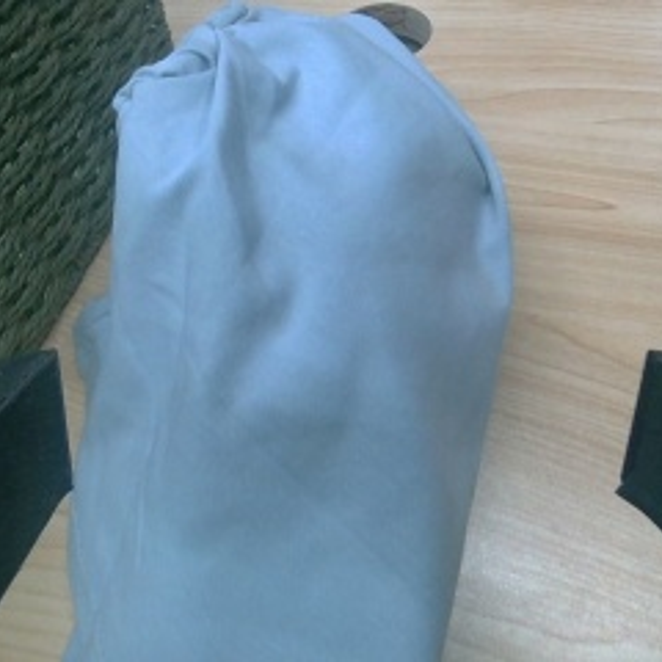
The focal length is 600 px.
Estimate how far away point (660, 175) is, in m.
0.234
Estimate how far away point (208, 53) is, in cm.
16.3
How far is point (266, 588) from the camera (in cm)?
12.6
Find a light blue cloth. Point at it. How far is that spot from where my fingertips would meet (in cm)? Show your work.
Where the fingertips would meet: pixel (338, 376), depth ≈ 11.2 cm
Light blue cloth: pixel (291, 337), depth ≈ 13.1 cm
Ahead = object depth - fingertip depth = 13.1 - 11.2 = 1.9 cm
Right of the fingertips ≈ -0.9 cm
Down from the fingertips ≈ -0.7 cm
Distance = √(ahead² + right² + down²) = √(1.9² + (-0.9)² + (-0.7)²) = 2.2 cm
